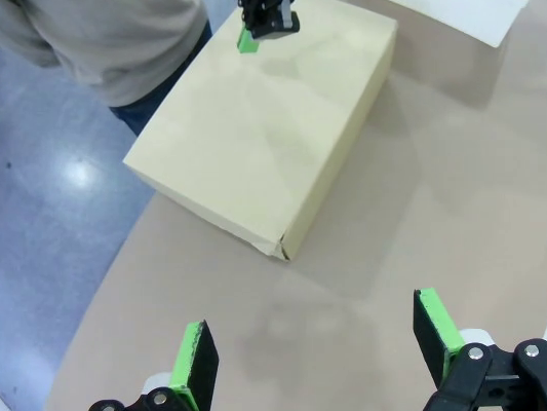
(1) What's the depth to the closed box at (274,139) in mm? Answer in a sentence.
Solution: It's 405 mm away.
(2) Give me the range from the camera to the surface at (42,27). Give it in mm. Answer in a sentence.
Solution: The depth is 415 mm.
(3) Is the gap between the camera and the surface at (166,149) smaller than 200 mm?
Solution: No.
(4) I'd like to know which is nearer the camera: the surface at (496,124) or the surface at (346,107). Tell me briefly.
Solution: The surface at (346,107), by the look of it.
(5) Tell me the distance between the camera and the surface at (464,252). Give it in mm. Tell me briefly.
Solution: Roughly 457 mm from the viewpoint.
